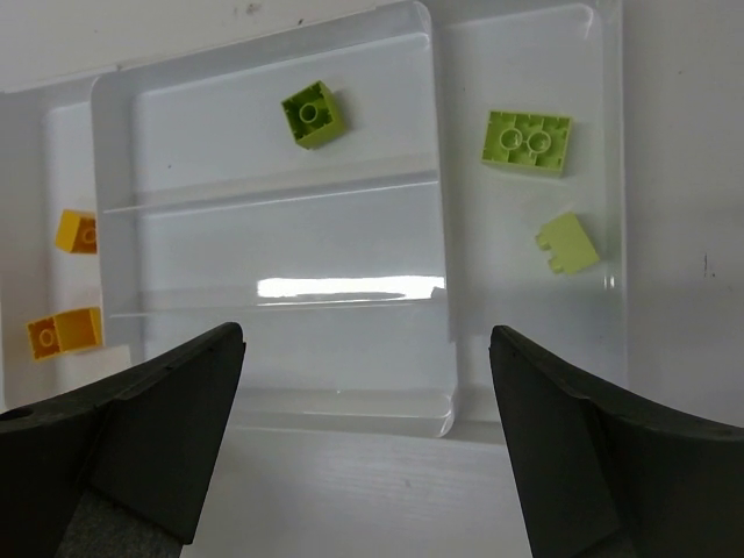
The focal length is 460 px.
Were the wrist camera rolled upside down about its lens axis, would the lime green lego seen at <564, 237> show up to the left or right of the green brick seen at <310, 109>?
Left.
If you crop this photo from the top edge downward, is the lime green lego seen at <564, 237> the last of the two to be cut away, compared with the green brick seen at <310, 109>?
Yes.
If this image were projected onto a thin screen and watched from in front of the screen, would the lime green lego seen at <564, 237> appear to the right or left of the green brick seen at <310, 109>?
Right.
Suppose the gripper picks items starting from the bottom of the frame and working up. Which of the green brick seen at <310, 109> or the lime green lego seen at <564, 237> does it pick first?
The lime green lego.
